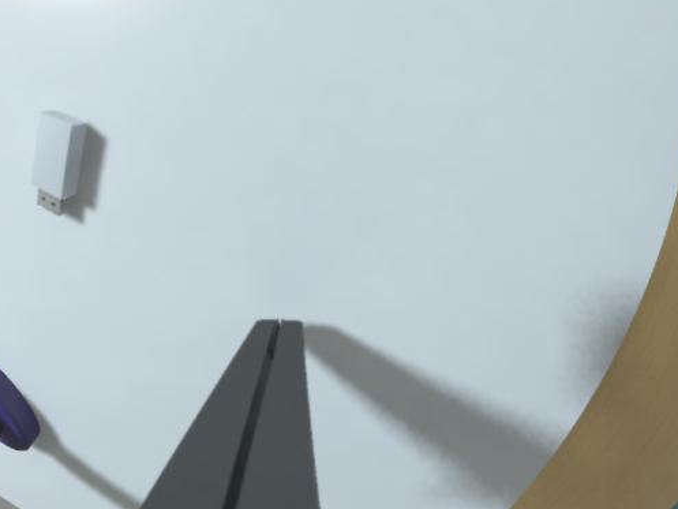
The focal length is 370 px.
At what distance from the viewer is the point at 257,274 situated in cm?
13.0

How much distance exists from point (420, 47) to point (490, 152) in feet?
0.135

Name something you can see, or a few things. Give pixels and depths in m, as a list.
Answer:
- plug (57,158): 0.104 m

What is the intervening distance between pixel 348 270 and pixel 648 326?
5.700ft

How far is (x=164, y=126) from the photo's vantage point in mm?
109

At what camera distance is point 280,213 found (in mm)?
121

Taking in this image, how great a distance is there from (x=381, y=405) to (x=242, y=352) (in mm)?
78

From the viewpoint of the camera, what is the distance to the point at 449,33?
0.315ft

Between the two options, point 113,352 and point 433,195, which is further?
point 113,352

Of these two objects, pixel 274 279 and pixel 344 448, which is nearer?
pixel 274 279

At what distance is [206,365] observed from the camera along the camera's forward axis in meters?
0.149

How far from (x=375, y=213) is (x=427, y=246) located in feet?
0.072

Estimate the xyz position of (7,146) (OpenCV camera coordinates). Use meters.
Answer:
(-0.148, -0.044, 0.111)

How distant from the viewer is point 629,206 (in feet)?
0.382

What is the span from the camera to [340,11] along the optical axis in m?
0.095

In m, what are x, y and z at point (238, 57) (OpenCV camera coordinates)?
(-0.032, -0.061, 0.101)

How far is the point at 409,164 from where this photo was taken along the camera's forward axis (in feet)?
0.372
